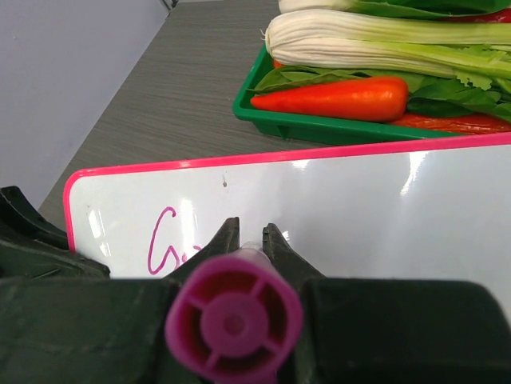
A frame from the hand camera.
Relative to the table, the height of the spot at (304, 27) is 11.3 cm.
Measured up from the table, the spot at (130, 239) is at 15.9 cm.
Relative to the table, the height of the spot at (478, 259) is 15.7 cm.
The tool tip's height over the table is 19.9 cm.
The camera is 32.9 cm above the table.
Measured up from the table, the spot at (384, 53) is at 8.4 cm.
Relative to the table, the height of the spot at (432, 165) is 17.6 cm.
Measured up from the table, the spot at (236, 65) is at 0.0 cm.
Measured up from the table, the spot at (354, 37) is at 9.6 cm.
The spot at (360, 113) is 7.0 cm above the table.
